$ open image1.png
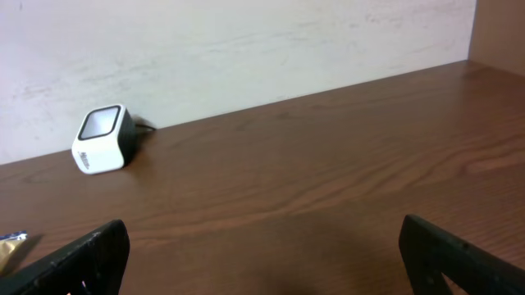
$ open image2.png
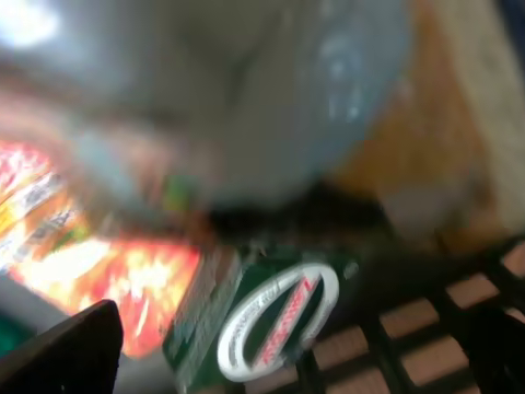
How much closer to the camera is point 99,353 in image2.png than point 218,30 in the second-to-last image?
41.6 cm.
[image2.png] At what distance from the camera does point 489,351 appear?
About 8.2 cm.
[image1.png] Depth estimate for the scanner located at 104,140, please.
About 45.4 cm.
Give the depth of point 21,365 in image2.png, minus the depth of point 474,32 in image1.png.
-49.2 cm.
